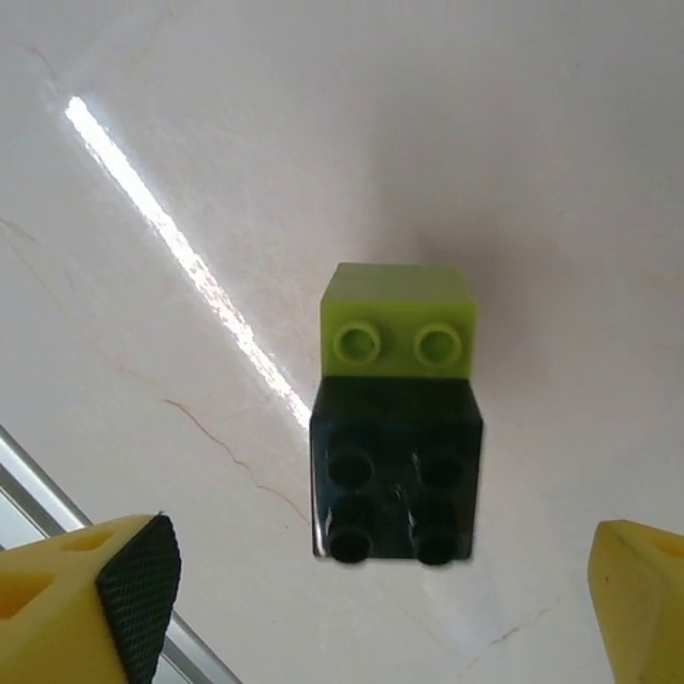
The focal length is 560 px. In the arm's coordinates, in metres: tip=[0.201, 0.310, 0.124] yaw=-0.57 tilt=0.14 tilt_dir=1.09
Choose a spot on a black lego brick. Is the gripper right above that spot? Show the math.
Black lego brick: at (394, 441)
Spot straight below the gripper: (382, 508)
Gap right in the picture ≈ 0.002 m
Gap up in the picture ≈ 0.013 m
Picture right, in the arm's axes = (cos(yaw), sin(yaw)) = (cos(-0.57), sin(-0.57)) = (0.842, -0.540)
Picture up, in the arm's axes = (-sin(yaw), cos(yaw)) = (0.540, 0.842)
Move = gap right * picture right + gap up * picture up = 0.002 * (0.842, -0.540) + 0.013 * (0.540, 0.842) = (0.009, 0.010) m
Goal = tip + move = (0.201, 0.310) + (0.009, 0.010) = (0.210, 0.320) m
Length of the move = sqrt(0.009^2 + 0.010^2) = 0.013 m
Lined up (within 0.02 m)? 0.013 < 0.02, so yes
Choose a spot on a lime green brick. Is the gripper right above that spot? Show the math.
Lime green brick: at (394, 321)
Spot straight below the gripper: (382, 508)
Gap right in the picture ≈ 0.001 m
Gap up in the picture ≈ 0.029 m
Picture right, in the arm's axes = (cos(yaw), sin(yaw)) = (cos(-0.57), sin(-0.57)) = (0.842, -0.540)
Picture up, in the arm's axes = (-sin(yaw), cos(yaw)) = (0.540, 0.842)
Move = gap right * picture right + gap up * picture up = 0.001 * (0.842, -0.540) + 0.029 * (0.540, 0.842) = (0.017, 0.024) m
Goal = tip + move = (0.201, 0.310) + (0.017, 0.024) = (0.218, 0.334) m
Length of the move = sqrt(0.017^2 + 0.024^2) = 0.029 m
Lined up (within 0.02 m)? 0.029 >= 0.02, so no
